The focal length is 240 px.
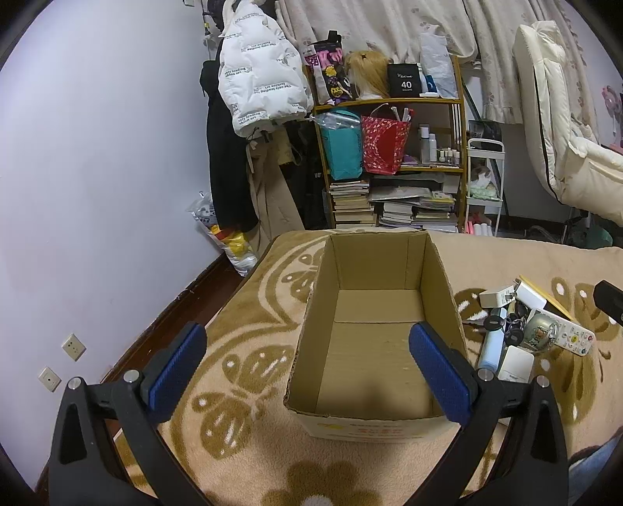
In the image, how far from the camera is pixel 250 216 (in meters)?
1.102

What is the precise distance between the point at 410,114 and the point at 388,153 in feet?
0.676

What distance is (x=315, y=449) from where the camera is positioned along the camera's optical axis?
0.643 ft

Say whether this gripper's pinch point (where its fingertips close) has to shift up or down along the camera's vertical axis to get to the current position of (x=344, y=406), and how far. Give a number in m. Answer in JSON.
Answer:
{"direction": "down", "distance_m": 0.140}

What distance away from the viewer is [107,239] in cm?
73.2

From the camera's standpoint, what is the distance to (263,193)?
1.110 m

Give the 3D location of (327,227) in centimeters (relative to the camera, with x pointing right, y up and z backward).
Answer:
(10.5, 14.5, -128.7)

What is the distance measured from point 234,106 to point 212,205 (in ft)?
1.708

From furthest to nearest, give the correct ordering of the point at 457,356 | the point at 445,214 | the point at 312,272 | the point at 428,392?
the point at 445,214
the point at 312,272
the point at 428,392
the point at 457,356

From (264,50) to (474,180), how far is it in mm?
1072

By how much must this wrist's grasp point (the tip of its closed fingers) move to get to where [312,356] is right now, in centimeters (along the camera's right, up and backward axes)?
(0.5, -7.1, -10.3)

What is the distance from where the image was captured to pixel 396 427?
0.453 feet

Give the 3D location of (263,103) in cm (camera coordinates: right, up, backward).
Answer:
(-15.1, 51.3, -69.5)

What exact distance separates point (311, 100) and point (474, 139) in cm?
74.2

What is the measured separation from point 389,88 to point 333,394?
3.739ft

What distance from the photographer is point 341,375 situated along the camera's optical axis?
0.891 ft

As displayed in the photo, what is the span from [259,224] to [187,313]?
603 mm

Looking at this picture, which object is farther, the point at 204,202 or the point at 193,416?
the point at 204,202

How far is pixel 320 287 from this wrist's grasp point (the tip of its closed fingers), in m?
0.148

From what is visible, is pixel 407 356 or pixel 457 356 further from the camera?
pixel 407 356

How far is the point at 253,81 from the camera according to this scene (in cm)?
67.5

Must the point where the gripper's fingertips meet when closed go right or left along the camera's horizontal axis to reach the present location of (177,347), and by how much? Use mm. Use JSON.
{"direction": "left", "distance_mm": 50}

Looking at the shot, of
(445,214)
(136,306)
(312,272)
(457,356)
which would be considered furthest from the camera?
(445,214)

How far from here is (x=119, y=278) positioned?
31.18 inches

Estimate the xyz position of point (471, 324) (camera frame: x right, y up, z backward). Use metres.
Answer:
(0.244, -0.104, -0.286)

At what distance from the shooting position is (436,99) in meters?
0.763

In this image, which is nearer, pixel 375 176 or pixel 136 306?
pixel 136 306
